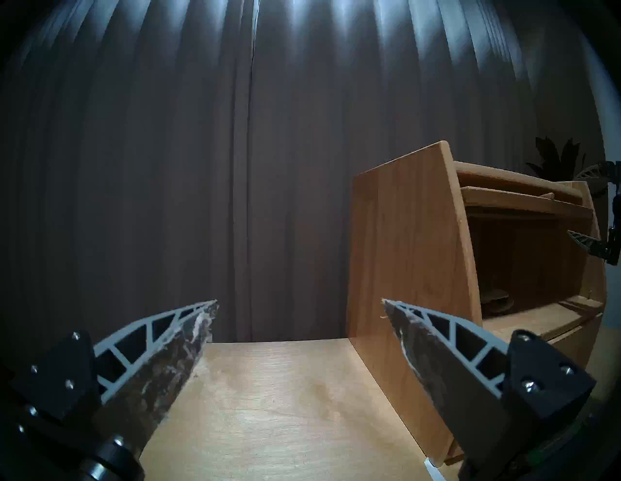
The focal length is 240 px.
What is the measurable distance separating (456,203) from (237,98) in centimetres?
103.6

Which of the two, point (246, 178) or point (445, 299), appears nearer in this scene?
point (445, 299)

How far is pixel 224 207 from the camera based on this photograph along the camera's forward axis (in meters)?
0.991

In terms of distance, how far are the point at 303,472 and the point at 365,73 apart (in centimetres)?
142.9

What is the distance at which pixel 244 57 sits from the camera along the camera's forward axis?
3.147 ft

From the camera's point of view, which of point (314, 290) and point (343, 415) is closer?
point (343, 415)

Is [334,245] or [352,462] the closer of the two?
[352,462]

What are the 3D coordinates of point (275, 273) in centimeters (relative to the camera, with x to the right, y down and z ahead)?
(-14.2, 15.6, 105.6)

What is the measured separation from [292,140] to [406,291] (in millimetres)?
904

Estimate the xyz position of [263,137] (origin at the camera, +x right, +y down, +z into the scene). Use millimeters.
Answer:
(-190, -449, 1012)

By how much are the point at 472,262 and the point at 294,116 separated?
1021 millimetres

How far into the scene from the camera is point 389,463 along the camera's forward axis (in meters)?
0.241

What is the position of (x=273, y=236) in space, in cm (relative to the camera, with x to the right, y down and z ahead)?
(-15.0, -1.5, 104.3)

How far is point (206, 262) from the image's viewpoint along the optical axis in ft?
3.256

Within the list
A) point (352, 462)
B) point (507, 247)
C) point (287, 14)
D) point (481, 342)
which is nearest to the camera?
point (481, 342)

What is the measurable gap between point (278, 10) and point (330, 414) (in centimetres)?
156.2

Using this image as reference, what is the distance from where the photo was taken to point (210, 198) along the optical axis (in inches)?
38.44

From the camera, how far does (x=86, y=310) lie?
0.883 metres

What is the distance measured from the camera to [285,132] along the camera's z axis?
103.2cm

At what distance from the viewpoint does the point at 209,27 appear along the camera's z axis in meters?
0.909

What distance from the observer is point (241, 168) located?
993 millimetres

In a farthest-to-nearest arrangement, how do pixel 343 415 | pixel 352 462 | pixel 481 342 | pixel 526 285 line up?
pixel 526 285, pixel 343 415, pixel 352 462, pixel 481 342

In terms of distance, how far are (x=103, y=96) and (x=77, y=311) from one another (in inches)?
38.54
